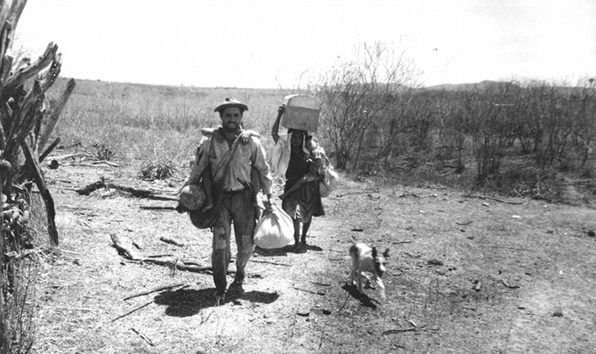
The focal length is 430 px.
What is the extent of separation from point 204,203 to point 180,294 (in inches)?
44.7

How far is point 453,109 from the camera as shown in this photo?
64.0 feet

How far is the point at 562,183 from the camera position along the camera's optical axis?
13.3m

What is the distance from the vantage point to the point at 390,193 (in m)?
12.1

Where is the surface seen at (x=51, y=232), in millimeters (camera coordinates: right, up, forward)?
(-2889, -646, 5055)

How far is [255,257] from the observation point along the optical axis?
6164 mm

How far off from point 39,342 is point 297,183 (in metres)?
3.78

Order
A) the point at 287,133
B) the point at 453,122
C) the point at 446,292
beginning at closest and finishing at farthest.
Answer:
1. the point at 446,292
2. the point at 287,133
3. the point at 453,122

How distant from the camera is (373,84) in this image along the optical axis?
15758 millimetres

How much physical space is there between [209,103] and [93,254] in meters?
26.9

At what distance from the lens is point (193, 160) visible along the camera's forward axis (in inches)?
192

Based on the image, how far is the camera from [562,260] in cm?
692

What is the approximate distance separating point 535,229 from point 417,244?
10.6 feet

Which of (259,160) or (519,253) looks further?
(519,253)

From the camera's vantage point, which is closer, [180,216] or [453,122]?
[180,216]

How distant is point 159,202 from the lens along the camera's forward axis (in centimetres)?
867

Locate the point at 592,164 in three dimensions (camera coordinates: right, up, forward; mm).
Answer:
(9330, 396, 13688)

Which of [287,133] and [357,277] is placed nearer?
[357,277]

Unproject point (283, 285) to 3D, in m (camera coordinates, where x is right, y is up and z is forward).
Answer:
(-0.18, -1.30, 5.18)

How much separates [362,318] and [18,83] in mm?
3662

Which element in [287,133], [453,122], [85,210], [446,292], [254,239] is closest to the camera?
[254,239]

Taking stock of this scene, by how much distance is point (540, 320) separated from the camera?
4.64 meters

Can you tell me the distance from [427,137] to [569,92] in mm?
5965
